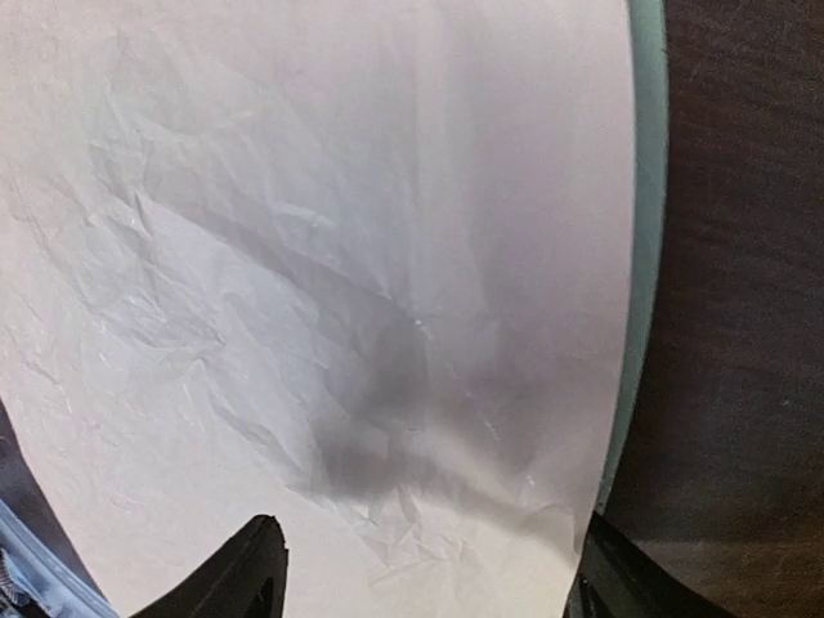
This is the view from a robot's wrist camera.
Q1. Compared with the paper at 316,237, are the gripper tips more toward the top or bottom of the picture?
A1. bottom

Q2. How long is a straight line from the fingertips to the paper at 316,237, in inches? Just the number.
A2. 2.9

